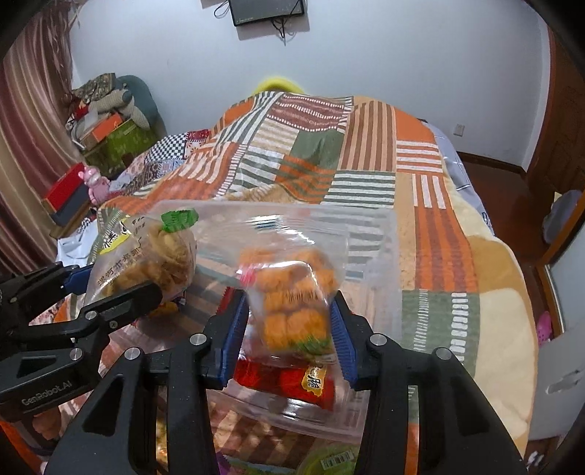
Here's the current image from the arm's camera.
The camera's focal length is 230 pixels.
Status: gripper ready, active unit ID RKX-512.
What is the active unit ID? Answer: The active unit ID is RKX-512.
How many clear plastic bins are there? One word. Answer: One
Which is the more distant of the surface at x=210, y=377 and the surface at x=294, y=65? Reply in plain English. Answer: Between the surface at x=294, y=65 and the surface at x=210, y=377, the one that lies farther from the camera is the surface at x=294, y=65.
Is the patchwork quilt at x=366, y=146 in excess of 14 inches from the lens? Reply YES or NO. Answer: YES
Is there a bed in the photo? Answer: Yes, there is a bed behind the bin.
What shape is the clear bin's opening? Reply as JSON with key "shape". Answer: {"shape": "rectangular"}
which is deeper the surface at x=183, y=361 or the red packet at x=293, y=380
Reply in plain English. Answer: Between the surface at x=183, y=361 and the red packet at x=293, y=380, the object deeper in the scene is the red packet at x=293, y=380.
